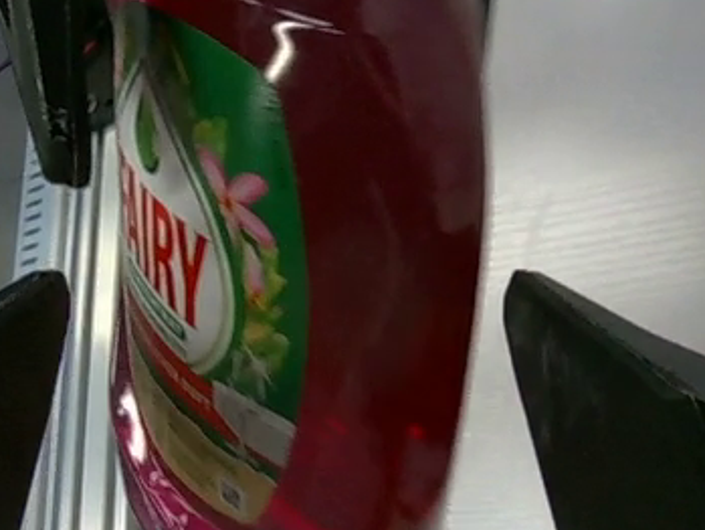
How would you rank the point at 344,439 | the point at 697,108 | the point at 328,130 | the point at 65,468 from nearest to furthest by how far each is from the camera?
the point at 328,130 < the point at 344,439 < the point at 697,108 < the point at 65,468

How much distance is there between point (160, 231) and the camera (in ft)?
0.36

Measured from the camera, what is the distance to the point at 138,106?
0.10 m

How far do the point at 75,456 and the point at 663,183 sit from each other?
362mm

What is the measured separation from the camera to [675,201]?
0.32 m

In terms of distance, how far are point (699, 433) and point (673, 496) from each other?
1.0 cm

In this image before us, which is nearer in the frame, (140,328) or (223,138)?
(223,138)

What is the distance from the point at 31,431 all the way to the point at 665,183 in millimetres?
265

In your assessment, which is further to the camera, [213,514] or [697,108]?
[697,108]

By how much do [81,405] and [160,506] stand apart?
367 mm

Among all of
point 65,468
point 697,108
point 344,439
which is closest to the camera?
point 344,439

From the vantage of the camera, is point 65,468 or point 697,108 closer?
point 697,108

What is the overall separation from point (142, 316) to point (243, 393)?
0.02 meters

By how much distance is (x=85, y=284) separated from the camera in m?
0.51

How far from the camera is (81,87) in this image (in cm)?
9.7

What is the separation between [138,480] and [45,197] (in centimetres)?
44.9

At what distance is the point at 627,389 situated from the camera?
10.2 centimetres

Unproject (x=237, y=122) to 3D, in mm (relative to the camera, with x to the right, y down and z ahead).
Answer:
(-14, -17, 93)

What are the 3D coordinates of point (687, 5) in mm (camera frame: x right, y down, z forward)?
(138, -107, 326)

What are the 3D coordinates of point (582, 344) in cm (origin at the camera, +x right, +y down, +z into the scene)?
(3.2, 1.1, 11.6)

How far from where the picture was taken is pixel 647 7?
335 mm

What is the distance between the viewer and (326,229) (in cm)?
9.6

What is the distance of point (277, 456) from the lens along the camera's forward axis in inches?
4.80
